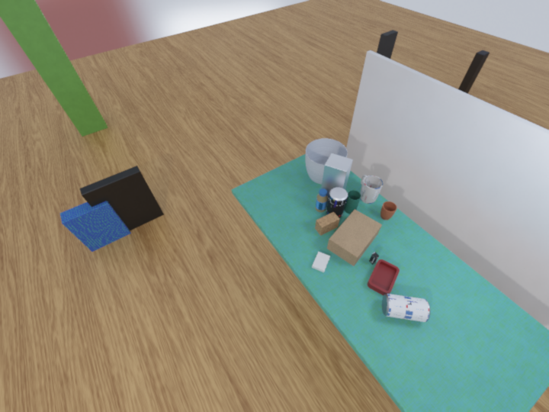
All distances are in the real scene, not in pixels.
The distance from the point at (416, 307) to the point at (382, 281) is 13.5 cm.
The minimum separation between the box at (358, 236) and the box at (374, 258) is 2.9 cm.
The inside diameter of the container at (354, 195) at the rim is 4.8 cm.
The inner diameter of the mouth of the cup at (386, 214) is 4.7 cm.
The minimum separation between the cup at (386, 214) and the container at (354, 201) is 8.7 cm.
